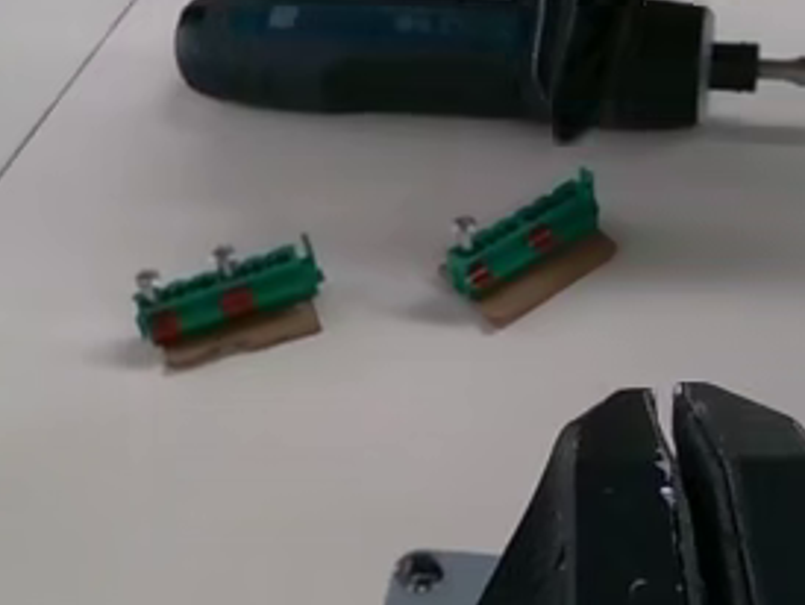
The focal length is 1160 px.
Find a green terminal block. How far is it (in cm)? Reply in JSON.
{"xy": [183, 312], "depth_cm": 30.4}
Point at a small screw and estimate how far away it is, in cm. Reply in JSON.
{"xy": [418, 571], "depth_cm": 19.8}
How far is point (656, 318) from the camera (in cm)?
31.0
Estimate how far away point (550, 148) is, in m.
0.36
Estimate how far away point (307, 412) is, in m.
0.29
